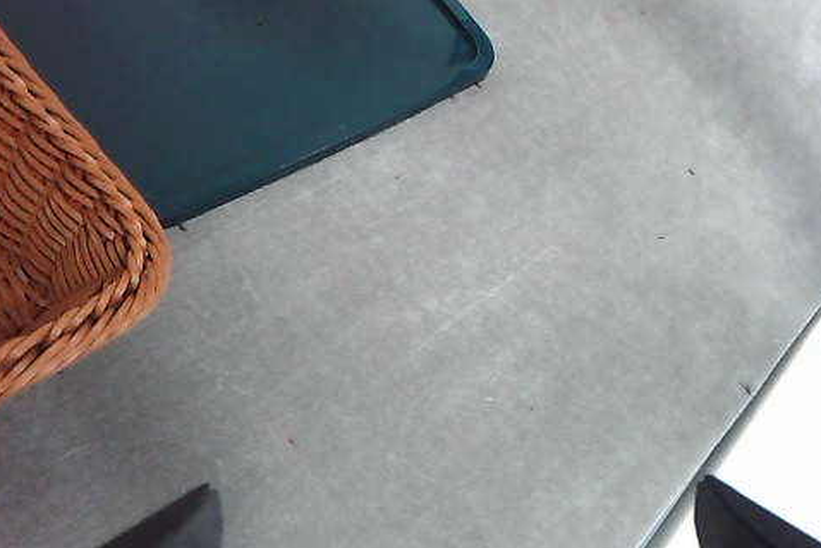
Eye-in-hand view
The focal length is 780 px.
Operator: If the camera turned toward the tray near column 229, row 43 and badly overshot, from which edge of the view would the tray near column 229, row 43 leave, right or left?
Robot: right
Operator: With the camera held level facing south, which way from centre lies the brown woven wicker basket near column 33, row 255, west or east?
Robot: east
